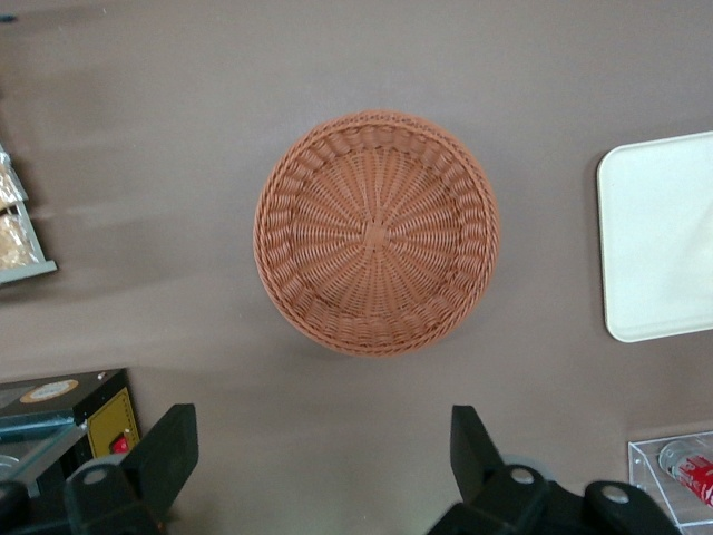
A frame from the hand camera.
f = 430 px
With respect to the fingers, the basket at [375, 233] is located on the right.
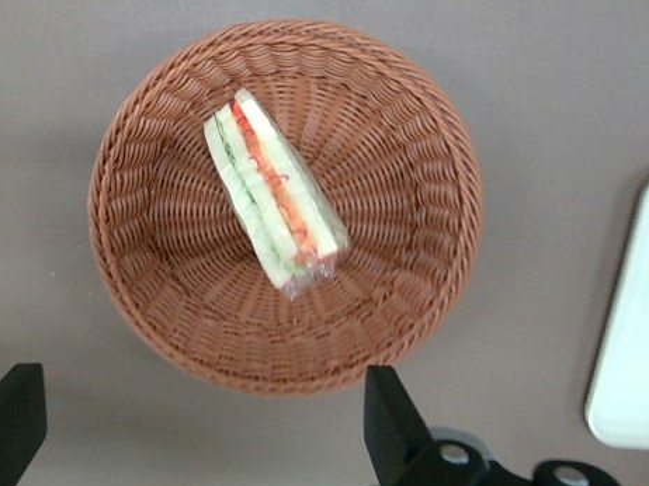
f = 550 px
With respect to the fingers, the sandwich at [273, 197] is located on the right.
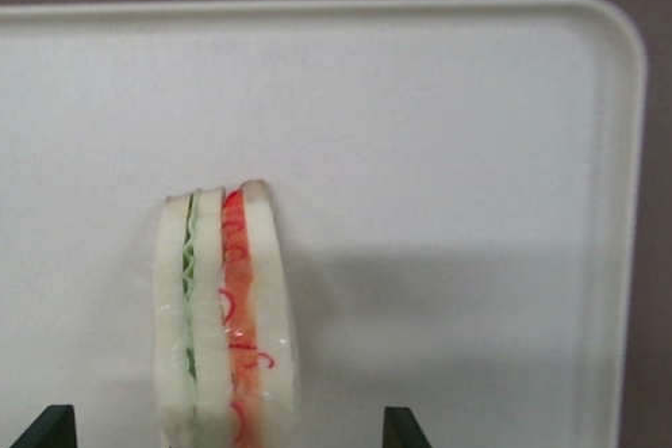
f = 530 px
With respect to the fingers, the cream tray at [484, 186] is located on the right.
